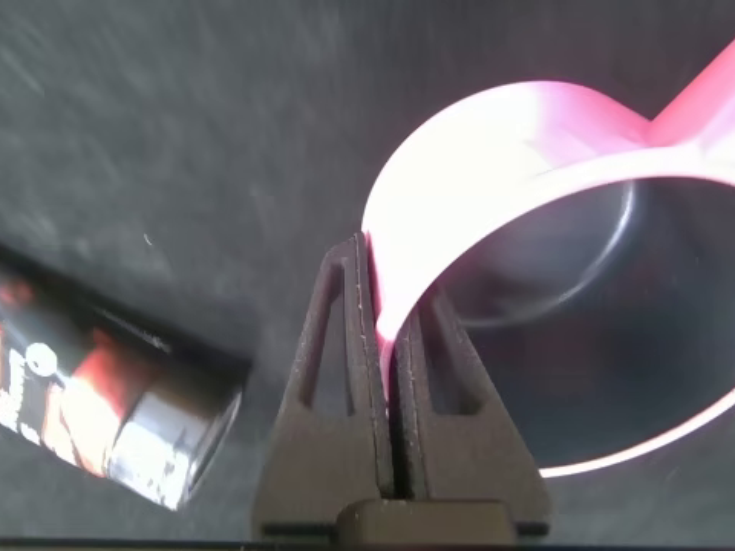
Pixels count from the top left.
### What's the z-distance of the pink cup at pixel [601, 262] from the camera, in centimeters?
12.8

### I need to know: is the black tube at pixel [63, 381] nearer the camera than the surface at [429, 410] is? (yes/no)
no

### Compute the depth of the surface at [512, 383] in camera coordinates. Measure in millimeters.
124

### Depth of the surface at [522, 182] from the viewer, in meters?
0.072

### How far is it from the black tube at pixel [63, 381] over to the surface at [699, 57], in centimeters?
21.6

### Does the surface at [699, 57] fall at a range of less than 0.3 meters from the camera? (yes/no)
yes

